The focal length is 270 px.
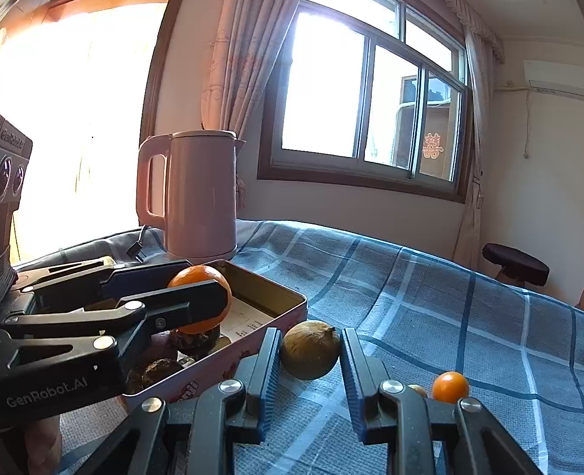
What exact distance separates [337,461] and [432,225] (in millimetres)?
2055

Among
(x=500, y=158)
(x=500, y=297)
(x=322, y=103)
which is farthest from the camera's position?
(x=500, y=158)

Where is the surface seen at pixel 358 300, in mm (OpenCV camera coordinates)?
(90, 85, 343)

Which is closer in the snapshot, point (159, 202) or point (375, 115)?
point (159, 202)

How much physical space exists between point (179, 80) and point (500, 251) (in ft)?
7.394

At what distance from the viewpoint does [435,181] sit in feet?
6.058

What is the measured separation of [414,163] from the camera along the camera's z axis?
1694 millimetres

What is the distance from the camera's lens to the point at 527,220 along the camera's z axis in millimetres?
1606

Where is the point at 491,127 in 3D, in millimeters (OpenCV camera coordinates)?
(1850, -1120, 1823)

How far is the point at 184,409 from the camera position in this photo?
66 millimetres

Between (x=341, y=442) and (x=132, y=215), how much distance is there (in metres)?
1.232

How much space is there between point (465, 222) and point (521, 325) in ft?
6.953

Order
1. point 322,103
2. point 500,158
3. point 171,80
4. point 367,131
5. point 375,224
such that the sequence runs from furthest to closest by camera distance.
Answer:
1. point 500,158
2. point 375,224
3. point 367,131
4. point 322,103
5. point 171,80

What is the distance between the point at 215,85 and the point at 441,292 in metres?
1.067

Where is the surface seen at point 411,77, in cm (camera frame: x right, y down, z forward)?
(82.5, -119.3, 151.6)

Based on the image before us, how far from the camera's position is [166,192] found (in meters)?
0.430

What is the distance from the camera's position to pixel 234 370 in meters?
0.185

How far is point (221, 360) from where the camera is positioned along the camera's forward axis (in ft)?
0.575

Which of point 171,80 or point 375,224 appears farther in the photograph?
point 375,224

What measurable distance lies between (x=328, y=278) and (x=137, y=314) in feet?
1.099

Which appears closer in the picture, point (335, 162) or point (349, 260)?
point (349, 260)

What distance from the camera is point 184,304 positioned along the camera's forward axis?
105 mm

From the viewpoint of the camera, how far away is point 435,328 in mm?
288
